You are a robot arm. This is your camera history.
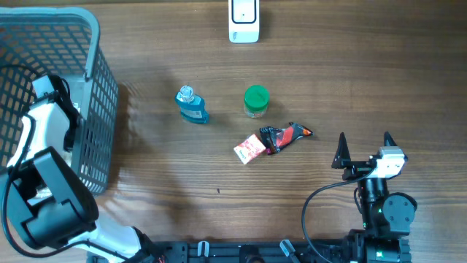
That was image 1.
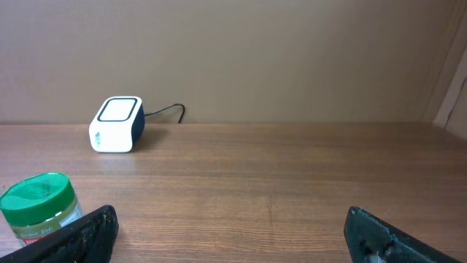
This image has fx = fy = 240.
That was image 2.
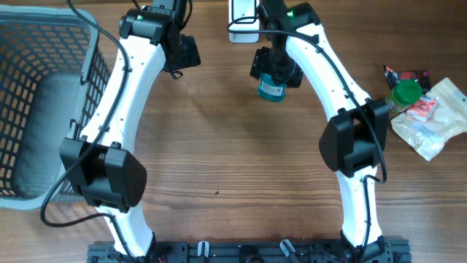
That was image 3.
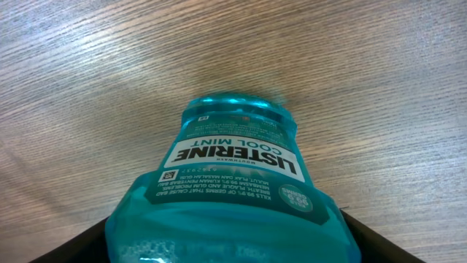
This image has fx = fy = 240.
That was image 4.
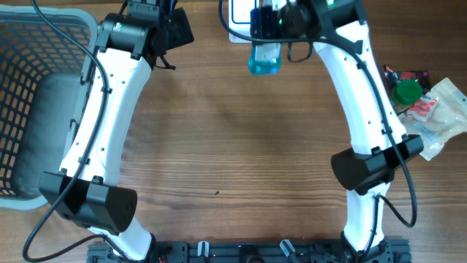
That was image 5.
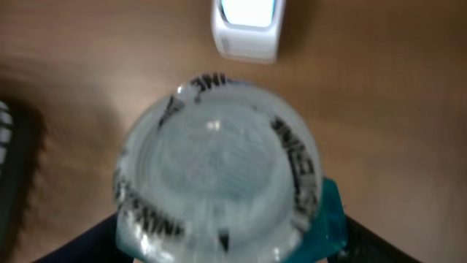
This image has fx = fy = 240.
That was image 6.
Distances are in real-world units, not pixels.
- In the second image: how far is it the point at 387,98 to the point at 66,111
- 86.4 cm
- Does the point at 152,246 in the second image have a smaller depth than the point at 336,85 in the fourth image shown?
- No
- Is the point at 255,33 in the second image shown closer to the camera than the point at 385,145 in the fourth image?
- No
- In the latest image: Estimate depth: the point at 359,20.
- 35.2 cm
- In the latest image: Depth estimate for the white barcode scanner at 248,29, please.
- 31.0 cm
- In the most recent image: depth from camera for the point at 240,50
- 33.1 cm
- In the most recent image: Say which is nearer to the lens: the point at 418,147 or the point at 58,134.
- The point at 418,147
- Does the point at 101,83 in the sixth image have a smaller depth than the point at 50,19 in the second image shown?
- Yes
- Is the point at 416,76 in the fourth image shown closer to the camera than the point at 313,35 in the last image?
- Yes
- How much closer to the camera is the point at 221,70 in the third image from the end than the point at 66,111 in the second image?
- 47.0 cm
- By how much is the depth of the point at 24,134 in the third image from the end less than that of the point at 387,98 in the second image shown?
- 41.7 cm
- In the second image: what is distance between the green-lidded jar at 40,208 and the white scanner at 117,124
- 25.7 cm
